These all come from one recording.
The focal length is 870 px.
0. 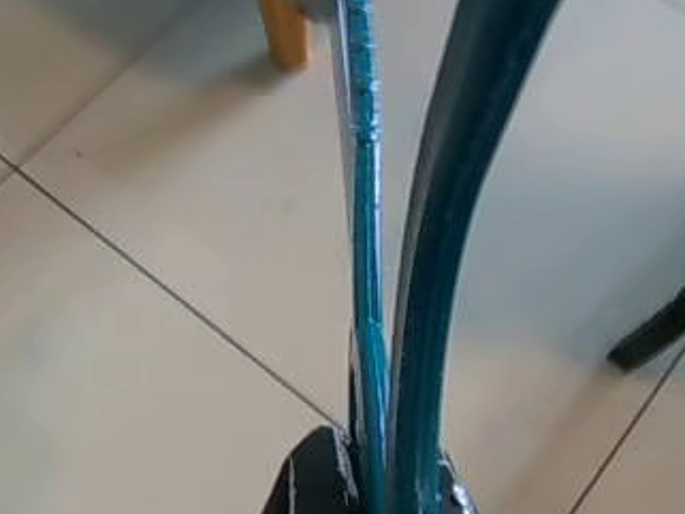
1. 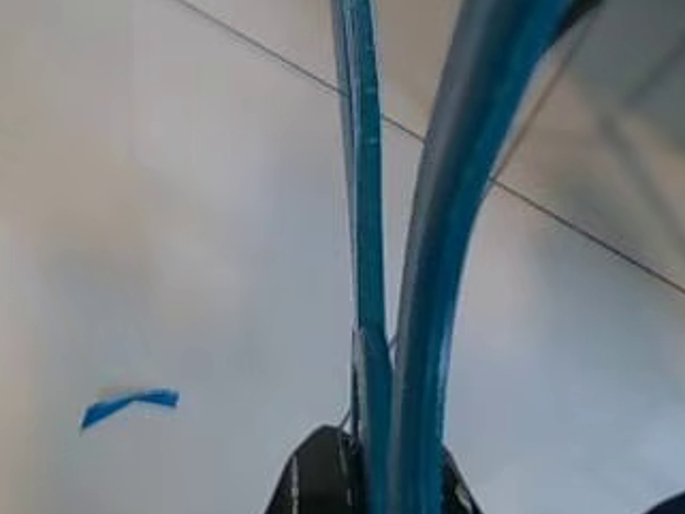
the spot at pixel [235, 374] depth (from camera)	830 mm
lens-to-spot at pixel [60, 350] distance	817 mm
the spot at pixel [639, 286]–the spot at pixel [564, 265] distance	81 mm
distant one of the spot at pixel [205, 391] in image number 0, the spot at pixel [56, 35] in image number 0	the spot at pixel [56, 35] in image number 0
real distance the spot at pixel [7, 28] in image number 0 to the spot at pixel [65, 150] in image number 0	162 mm
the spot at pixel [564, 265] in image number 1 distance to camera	920 mm
